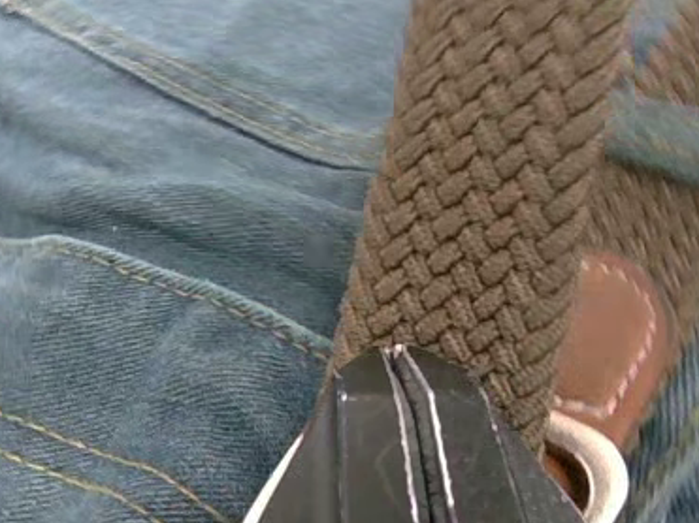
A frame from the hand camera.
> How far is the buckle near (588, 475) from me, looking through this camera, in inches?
3.5
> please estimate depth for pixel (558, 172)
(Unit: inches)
3.7
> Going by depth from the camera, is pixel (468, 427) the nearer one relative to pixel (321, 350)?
Yes
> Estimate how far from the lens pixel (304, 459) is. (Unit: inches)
2.8
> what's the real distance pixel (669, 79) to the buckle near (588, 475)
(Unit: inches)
3.1
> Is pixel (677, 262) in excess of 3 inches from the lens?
Yes
